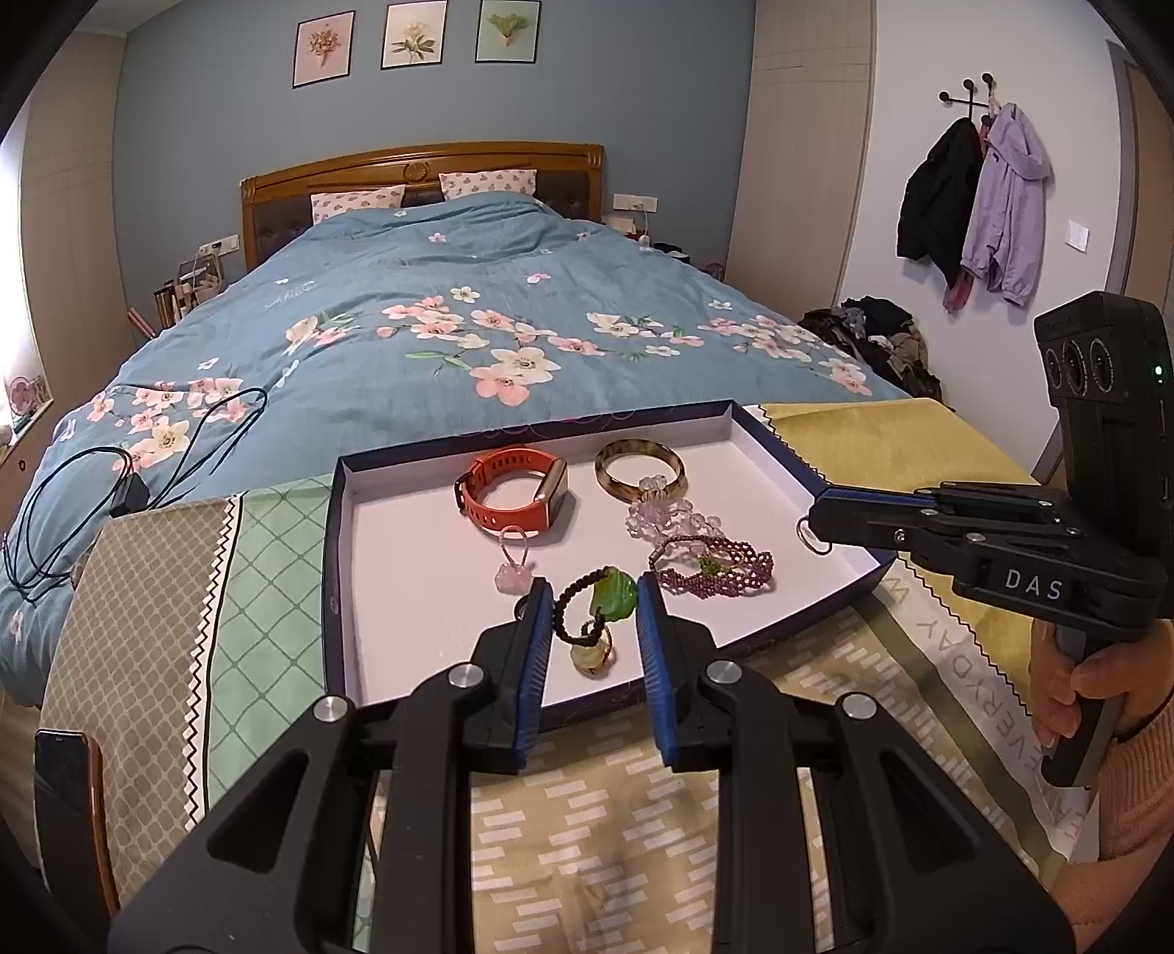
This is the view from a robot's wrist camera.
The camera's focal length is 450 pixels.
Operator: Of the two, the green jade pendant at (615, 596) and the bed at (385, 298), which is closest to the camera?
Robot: the green jade pendant
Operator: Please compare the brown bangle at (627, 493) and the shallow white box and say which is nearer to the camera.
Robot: the shallow white box
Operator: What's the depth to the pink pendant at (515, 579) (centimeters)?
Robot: 22.6cm
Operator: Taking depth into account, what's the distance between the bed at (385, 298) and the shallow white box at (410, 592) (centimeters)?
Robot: 70.2cm
